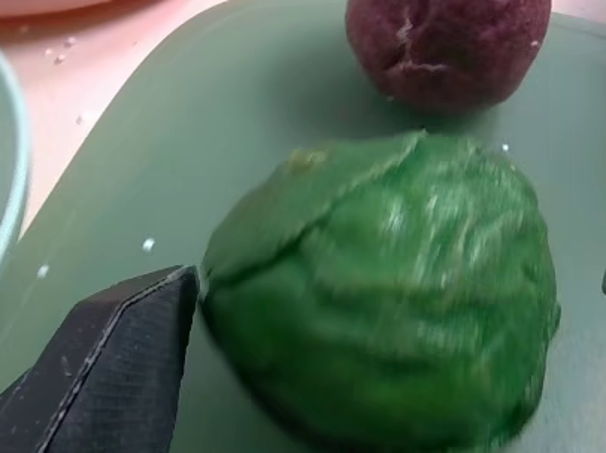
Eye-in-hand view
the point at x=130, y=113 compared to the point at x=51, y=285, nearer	point at x=51, y=285
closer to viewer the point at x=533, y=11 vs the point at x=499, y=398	point at x=499, y=398
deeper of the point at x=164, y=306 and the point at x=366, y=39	point at x=366, y=39
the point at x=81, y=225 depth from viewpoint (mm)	148
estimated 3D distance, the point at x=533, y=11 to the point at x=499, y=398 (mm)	109
